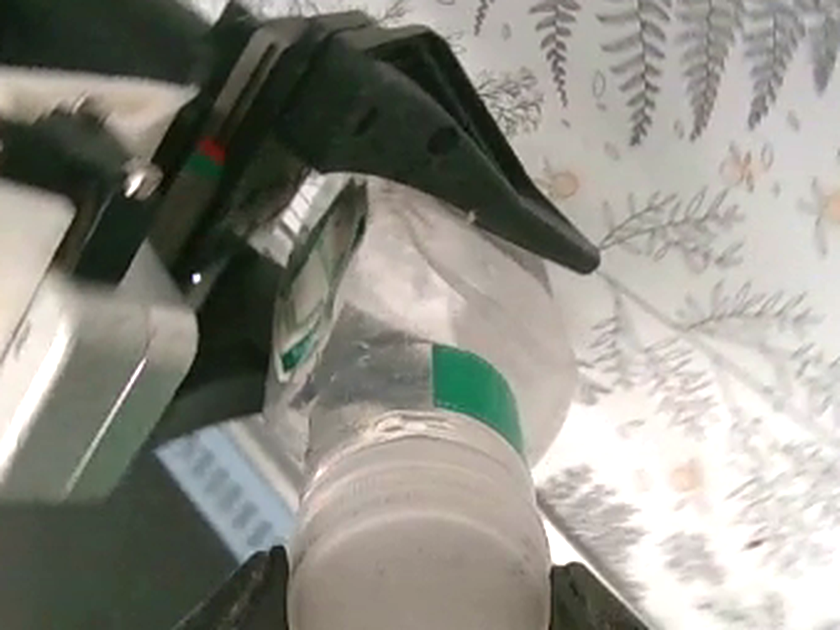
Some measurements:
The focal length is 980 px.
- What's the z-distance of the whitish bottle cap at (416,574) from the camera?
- 13.6 cm.
